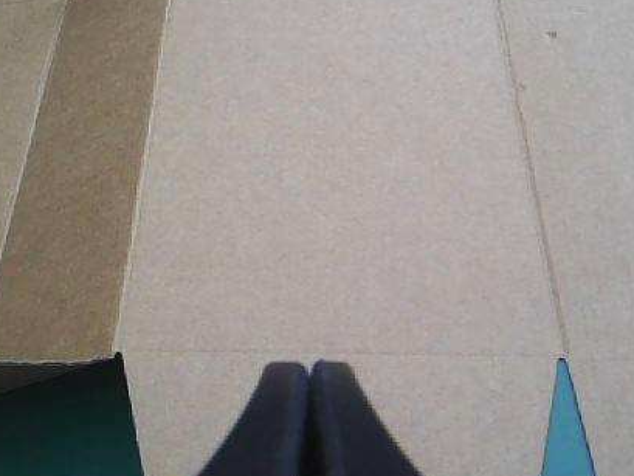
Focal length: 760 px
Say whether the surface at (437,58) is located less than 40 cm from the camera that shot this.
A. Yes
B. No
A. Yes

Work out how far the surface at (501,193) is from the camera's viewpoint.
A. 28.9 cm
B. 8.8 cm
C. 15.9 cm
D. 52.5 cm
A. 28.9 cm

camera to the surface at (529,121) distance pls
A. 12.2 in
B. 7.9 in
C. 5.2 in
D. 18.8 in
A. 12.2 in

